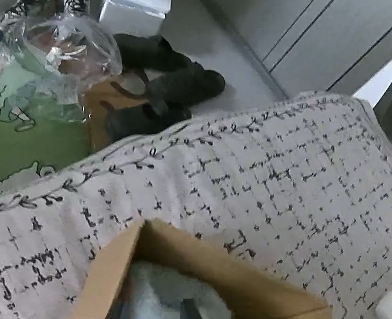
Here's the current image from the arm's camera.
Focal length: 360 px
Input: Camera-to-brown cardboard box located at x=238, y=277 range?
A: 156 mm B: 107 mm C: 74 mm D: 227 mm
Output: D
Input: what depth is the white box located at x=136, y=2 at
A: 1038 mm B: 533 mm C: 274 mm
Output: A
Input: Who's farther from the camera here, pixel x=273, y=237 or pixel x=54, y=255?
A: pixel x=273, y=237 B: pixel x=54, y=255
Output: A
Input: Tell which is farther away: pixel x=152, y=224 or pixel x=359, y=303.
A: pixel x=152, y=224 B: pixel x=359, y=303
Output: B
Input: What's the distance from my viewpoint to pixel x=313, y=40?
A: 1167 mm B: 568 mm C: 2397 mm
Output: A
